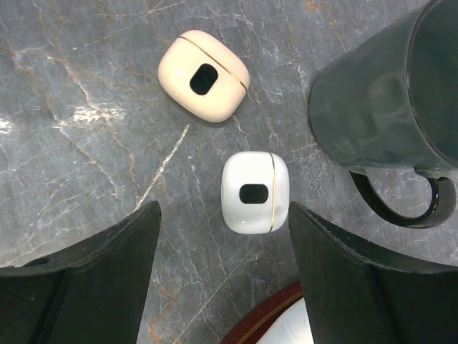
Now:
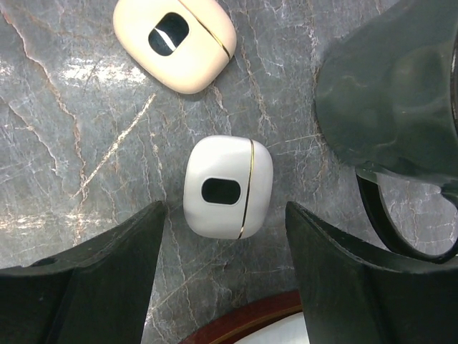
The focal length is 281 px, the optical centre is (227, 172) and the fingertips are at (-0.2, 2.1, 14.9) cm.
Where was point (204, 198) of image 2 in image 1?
[241, 200]
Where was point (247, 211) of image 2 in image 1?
[275, 207]
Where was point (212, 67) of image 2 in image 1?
[235, 100]
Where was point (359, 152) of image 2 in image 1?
[350, 152]
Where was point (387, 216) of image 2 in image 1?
[378, 197]
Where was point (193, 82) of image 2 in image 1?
[221, 112]
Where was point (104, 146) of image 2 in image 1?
[153, 170]
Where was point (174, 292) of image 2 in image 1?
[219, 288]
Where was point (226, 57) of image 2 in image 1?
[244, 92]
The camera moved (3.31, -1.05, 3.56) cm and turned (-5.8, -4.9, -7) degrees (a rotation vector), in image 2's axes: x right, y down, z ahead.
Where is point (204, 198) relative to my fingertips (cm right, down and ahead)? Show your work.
Match in image 1: (241, 200)
Lens distortion: small
Without the rotation = (241, 200) rotated by (5.8, 4.9, 7) degrees = (263, 175)
Parallax in x = 263 - 204 = 59 px
Pixels from centre = 263 - 227 = 36 px
Depth = (focal length × move right - pixels from centre × move ahead) / parallax = (281 × 3.31 - 36 × 3.56) / 59 = (930.11 - 128.16) / 59 = 801.95 / 59 = 13.6 cm
Right of the camera = (x - centre x) × depth / focal length = (204 - 227) × 13.6 / 281 = -1.1 cm
Down from the camera = (y - centre y) × depth / focal length = (198 - 172) × 13.6 / 281 = 1.3 cm
From the fingertips = (right, down, depth) - fingertips = (-1.1, 1.3, 13.6) - (-0.2, 2.1, 14.9) = (-0.9, -0.8, -1.3) cm
Is that point where the fingertips would close? maybe
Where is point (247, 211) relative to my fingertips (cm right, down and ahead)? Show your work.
Match in image 1: (275, 207)
Lens distortion: small
Without the rotation = (275, 207) rotated by (5.8, 4.9, 7) degrees = (297, 186)
Parallax in x = 297 - 247 = 50 px
Pixels from centre = 297 - 227 = 70 px
Depth = (focal length × move right - pixels from centre × move ahead) / parallax = (281 × 3.31 - 70 × 3.56) / 50 = (930.11 - 249.2) / 50 = 680.91 / 50 = 13.6 cm
Right of the camera = (x - centre x) × depth / focal length = (247 - 227) × 13.6 / 281 = 1.0 cm
Down from the camera = (y - centre y) × depth / focal length = (211 - 172) × 13.6 / 281 = 1.9 cm
From the fingertips = (right, down, depth) - fingertips = (1.0, 1.9, 13.6) - (-0.2, 2.1, 14.9) = (1.2, -0.2, -1.3) cm
Is that point where the fingertips would close? maybe
